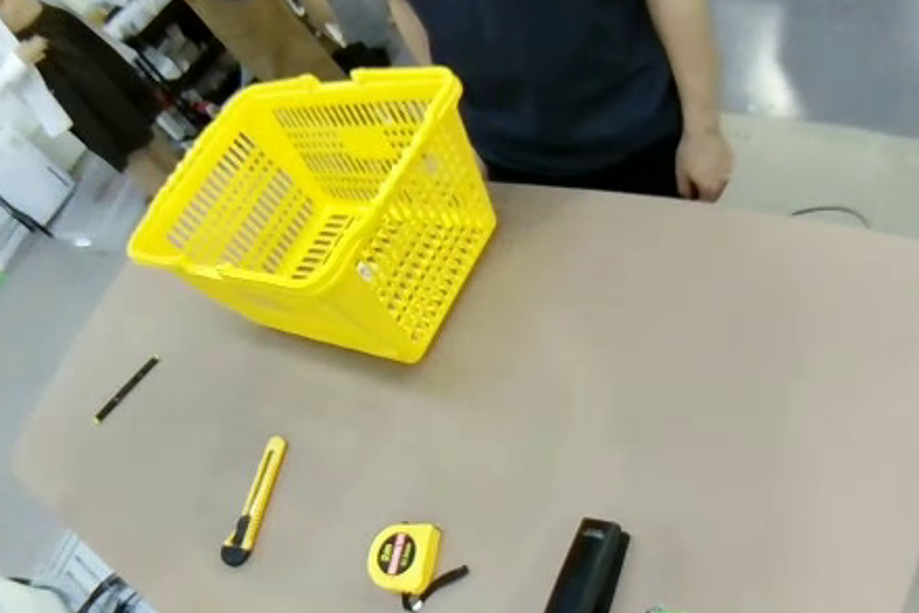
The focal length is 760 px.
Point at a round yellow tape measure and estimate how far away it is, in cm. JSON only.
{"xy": [405, 553], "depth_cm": 63.7}
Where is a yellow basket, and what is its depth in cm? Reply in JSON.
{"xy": [330, 213], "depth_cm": 94.8}
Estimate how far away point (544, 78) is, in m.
0.823
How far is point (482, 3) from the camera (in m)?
0.759
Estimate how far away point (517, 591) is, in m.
0.591
